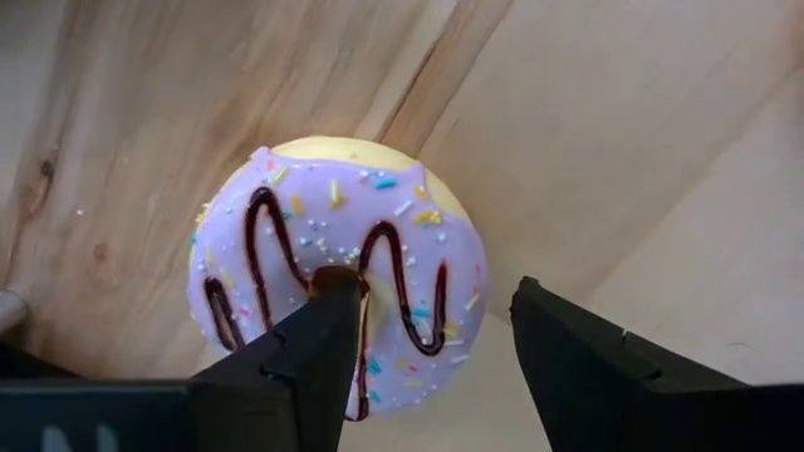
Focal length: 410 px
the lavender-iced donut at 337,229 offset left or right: left 1.0 inches
